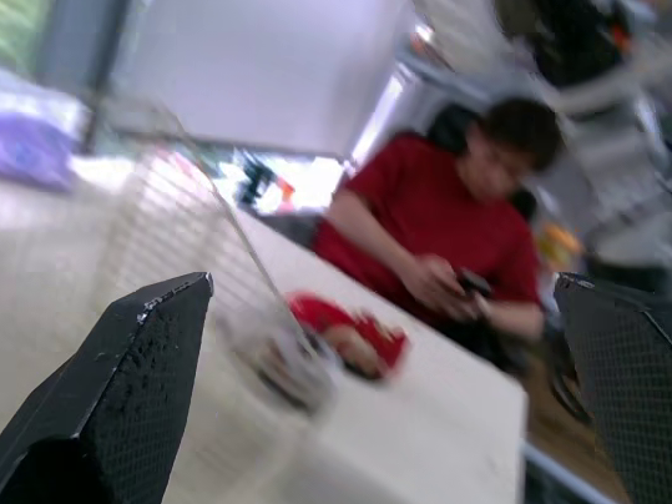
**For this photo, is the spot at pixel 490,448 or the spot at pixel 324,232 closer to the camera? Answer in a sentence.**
The spot at pixel 490,448 is nearer the lens.

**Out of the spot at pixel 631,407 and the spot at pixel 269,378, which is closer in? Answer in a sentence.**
The spot at pixel 631,407 is nearer.

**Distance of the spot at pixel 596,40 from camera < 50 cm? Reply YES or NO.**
YES

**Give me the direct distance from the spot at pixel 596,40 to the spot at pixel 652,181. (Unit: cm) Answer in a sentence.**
That's roughly 10.8 cm.

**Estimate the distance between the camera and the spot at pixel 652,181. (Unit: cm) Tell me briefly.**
31.4 cm.

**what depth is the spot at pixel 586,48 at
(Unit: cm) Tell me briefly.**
Somewhere near 26.5 cm.

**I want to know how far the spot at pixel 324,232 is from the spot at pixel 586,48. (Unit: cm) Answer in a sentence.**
I'd say 78.5 cm.

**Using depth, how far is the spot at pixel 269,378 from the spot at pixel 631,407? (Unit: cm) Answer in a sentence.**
That's roughly 38.2 cm.

